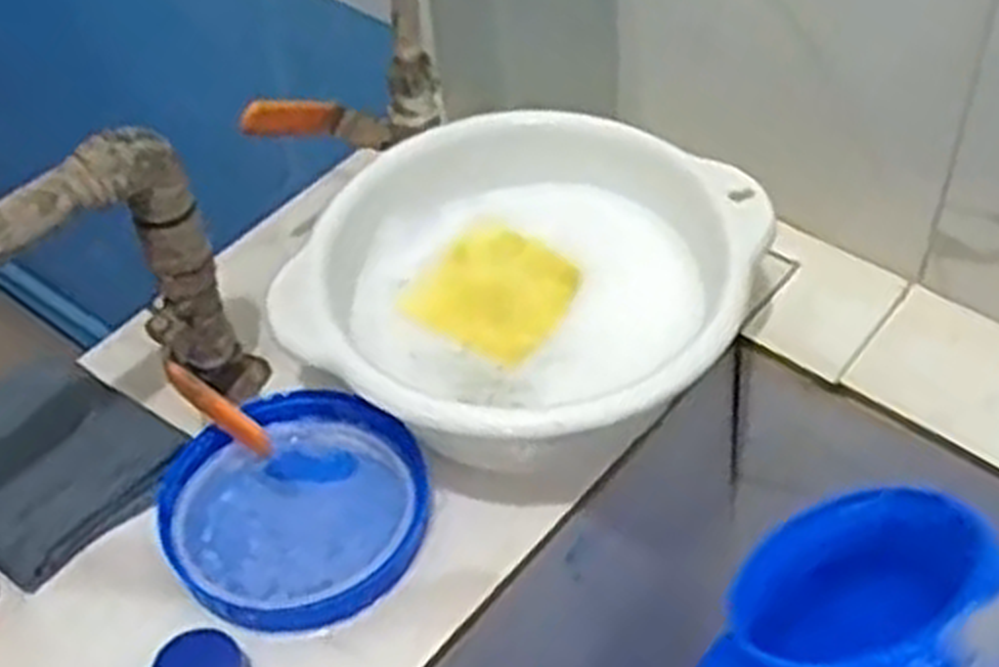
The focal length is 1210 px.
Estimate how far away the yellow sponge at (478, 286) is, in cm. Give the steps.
Endpoints: (435, 255), (556, 329)
Real size ≈ 7.0 cm
Size in the image = √((556 − 435)² + (329 − 255)²) = 142 px
Depth = focal length × real size ÷ size in the image = 1210 × 7.0 ÷ 142 = 59.6 cm
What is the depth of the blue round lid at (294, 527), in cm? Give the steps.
Endpoints: (156, 512), (431, 512)
Real size ≈ 12.7 cm
Size in the image = 431 − 156 = 275 px
Depth = focal length × real size ÷ size in the image = 1210 × 12.7 ÷ 275 = 55.9 cm
